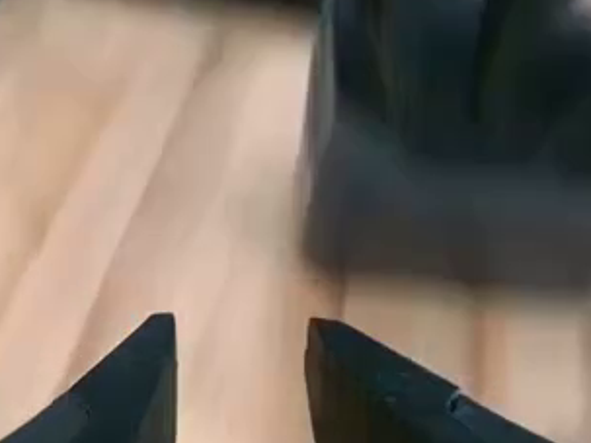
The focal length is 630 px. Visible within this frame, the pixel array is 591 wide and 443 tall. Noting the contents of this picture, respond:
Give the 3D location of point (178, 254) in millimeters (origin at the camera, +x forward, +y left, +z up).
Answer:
(381, 72, -20)

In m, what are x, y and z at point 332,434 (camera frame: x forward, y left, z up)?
(0.093, -0.005, -0.031)

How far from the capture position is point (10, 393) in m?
0.303

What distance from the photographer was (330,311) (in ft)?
1.224

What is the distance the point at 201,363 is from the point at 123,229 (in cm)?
10.5

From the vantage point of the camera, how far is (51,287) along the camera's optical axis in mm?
349

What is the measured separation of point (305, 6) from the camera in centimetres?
55.4

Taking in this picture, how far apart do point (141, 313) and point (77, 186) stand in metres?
0.108

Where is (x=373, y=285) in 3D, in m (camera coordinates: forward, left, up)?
(0.388, -0.044, -0.039)

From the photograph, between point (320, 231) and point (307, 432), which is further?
point (320, 231)

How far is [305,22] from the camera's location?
553 mm

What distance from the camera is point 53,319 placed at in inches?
13.21

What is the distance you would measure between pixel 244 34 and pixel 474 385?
332mm

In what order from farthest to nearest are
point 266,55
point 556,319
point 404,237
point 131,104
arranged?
point 266,55
point 131,104
point 556,319
point 404,237

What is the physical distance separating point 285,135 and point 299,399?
0.663ft

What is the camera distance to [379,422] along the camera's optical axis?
78 millimetres

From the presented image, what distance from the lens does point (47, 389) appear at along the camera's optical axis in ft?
1.013

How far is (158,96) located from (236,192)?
0.109 meters

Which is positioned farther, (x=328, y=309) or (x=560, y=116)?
(x=328, y=309)

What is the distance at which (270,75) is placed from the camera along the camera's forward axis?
504 millimetres

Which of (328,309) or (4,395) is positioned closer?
(4,395)

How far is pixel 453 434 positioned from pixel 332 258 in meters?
0.315

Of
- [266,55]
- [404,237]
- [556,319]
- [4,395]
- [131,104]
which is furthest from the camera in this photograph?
[266,55]
